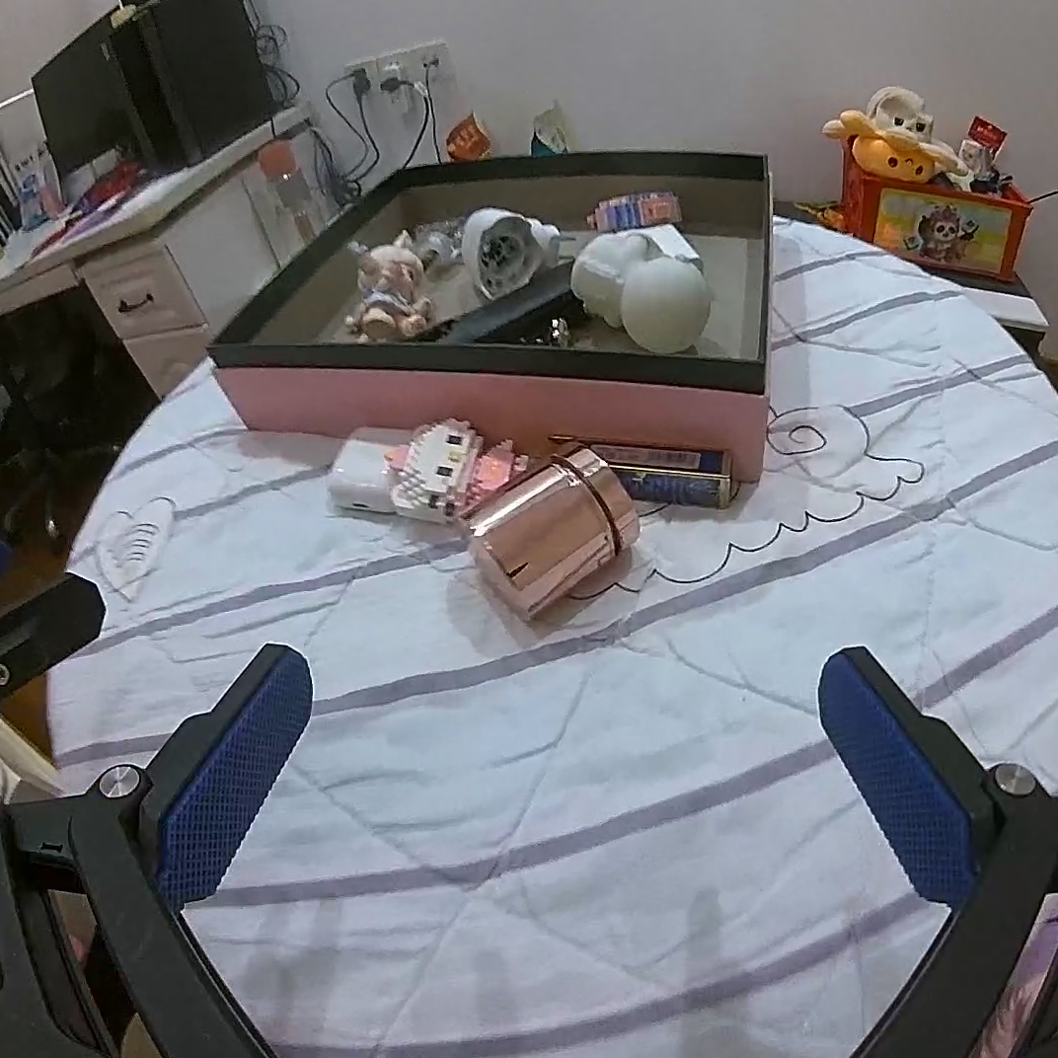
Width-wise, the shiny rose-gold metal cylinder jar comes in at 5.6 centimeters.
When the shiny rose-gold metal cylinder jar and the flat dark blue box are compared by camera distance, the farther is the flat dark blue box.
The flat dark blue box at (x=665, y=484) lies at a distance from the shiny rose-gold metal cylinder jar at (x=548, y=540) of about 6.1 centimeters.
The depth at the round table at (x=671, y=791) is 16.8 centimeters.
